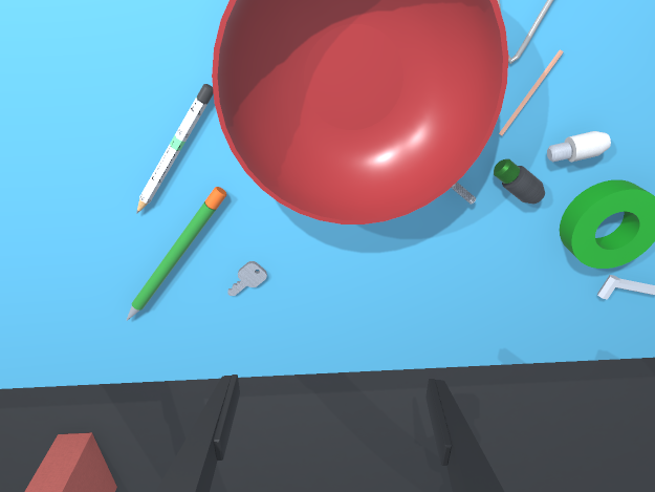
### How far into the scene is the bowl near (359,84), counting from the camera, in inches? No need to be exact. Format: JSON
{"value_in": 11}

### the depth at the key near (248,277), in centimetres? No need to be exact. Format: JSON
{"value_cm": 35}

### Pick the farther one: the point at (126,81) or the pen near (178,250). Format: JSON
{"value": "pen near (178,250)"}

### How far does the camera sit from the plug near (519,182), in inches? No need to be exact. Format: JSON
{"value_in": 12}

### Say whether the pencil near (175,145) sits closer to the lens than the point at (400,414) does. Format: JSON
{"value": true}

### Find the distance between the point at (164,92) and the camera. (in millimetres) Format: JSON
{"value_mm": 286}

